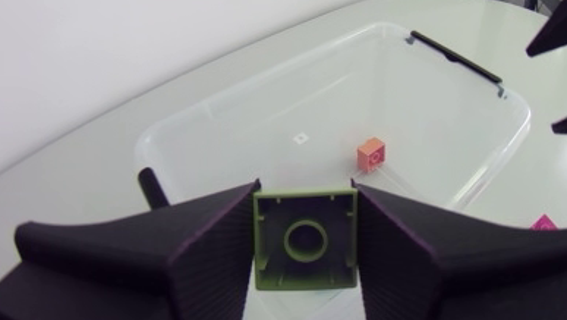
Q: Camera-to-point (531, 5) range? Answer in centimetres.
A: 103.5
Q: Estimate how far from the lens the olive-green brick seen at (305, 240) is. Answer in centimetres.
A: 10.2
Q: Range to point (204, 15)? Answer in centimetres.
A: 54.8
